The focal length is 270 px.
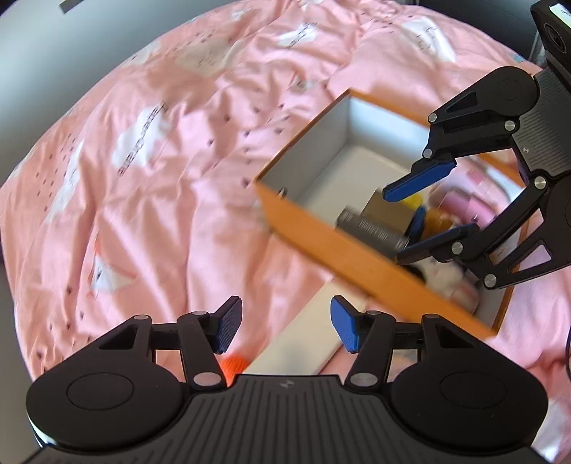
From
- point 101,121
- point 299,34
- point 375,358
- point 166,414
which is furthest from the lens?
point 299,34

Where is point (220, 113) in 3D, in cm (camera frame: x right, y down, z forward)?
(-12.3, -23.4, 44.9)

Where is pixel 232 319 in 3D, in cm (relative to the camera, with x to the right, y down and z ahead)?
(-2.7, 3.9, 12.5)

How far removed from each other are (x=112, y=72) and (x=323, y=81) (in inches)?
30.69

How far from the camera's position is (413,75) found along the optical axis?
0.349 meters

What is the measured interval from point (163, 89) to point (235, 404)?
1.982ft

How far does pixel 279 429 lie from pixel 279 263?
0.964 ft

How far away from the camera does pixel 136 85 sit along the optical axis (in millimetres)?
464

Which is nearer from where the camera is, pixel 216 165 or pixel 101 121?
pixel 216 165

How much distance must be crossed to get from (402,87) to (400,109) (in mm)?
93

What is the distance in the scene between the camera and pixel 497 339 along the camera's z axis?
21.3 cm

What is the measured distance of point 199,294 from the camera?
322mm

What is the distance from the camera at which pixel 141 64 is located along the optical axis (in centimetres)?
63.3

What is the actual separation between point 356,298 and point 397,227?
0.095m

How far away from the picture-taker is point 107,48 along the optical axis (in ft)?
3.317

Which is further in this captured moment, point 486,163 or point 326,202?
point 326,202

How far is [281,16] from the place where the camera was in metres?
0.690

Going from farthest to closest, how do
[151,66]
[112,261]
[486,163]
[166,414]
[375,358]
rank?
[151,66] → [112,261] → [486,163] → [375,358] → [166,414]

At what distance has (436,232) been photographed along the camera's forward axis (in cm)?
26.9

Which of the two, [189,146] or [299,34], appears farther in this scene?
[299,34]

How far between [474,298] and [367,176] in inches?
9.44

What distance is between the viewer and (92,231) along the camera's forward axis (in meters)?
0.402

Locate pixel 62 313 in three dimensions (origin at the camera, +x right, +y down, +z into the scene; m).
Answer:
(-0.402, 0.134, 0.337)
